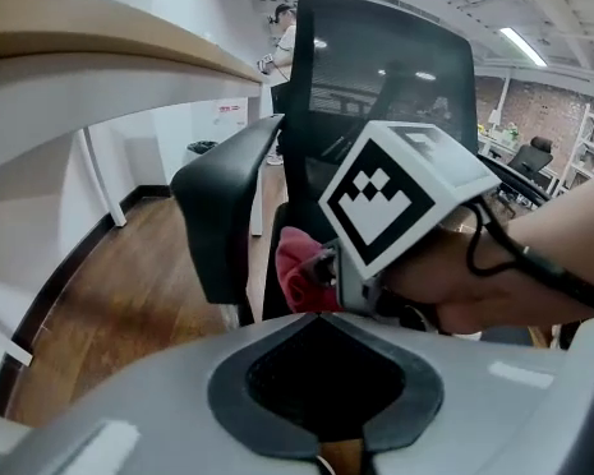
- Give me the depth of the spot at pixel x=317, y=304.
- 0.20 m.
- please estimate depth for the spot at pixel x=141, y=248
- 0.91 m.
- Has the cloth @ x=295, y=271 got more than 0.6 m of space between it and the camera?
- No.
